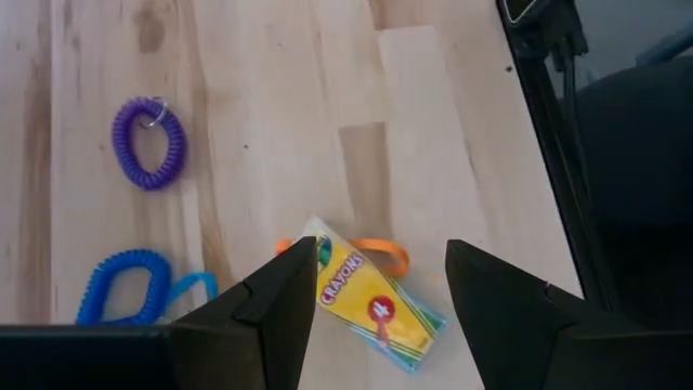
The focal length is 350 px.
Input: Suppose a caption reads 'the purple coil at (x=149, y=180) appears on the right side of the yellow crayon pack at (x=362, y=296)'. Is the caption correct?
Output: no
Input: Compared with the yellow crayon pack at (x=362, y=296), which side edge of the frame is the purple coil at (x=149, y=180) farther from, right or left?
Output: right
